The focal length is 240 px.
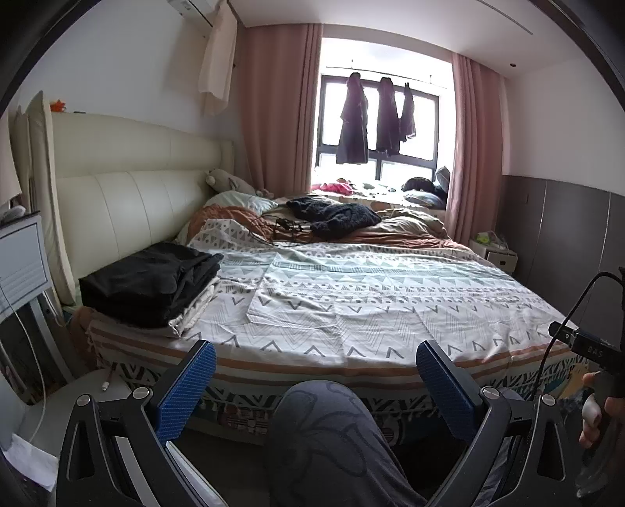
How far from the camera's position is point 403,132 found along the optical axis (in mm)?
1989

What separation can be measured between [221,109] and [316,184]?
1.12m

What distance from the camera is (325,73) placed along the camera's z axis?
7.281ft

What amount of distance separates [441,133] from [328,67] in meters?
1.62

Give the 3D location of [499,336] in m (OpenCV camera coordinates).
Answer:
(0.494, 0.173, 0.477)

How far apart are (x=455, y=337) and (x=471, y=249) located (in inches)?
66.31

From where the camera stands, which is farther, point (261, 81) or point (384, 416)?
point (261, 81)

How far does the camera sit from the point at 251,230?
1.16 meters

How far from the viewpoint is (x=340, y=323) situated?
53.1 cm

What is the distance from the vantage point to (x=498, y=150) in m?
1.58

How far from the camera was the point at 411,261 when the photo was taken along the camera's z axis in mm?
1042

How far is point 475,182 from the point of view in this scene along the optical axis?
5.396 ft

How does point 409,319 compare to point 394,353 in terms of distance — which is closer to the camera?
point 394,353

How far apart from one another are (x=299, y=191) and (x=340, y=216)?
710 mm

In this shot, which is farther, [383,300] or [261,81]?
[261,81]

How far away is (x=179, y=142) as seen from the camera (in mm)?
1077

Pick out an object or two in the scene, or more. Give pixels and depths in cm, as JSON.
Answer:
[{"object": "cream headboard", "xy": [117, 195], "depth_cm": 66.0}, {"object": "dark knitted garment", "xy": [336, 218], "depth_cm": 124.1}, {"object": "patterned sheet", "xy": [336, 296], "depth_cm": 66.9}]

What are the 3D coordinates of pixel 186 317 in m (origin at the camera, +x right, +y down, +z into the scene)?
(-0.267, 0.097, 0.443)
